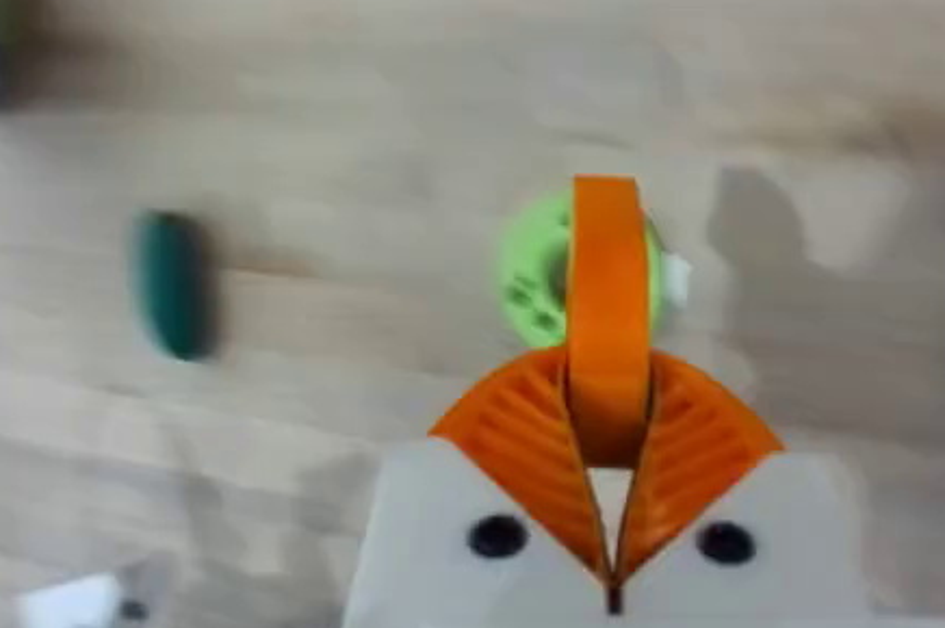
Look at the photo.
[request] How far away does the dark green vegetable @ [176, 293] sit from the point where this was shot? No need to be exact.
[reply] 48 centimetres
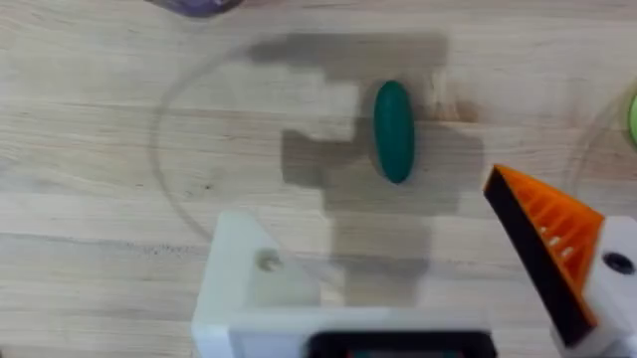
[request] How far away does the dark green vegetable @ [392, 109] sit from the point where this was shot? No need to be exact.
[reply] 30 centimetres
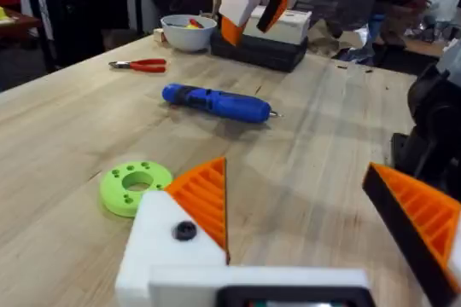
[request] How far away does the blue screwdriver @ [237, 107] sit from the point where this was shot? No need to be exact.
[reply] 54 centimetres
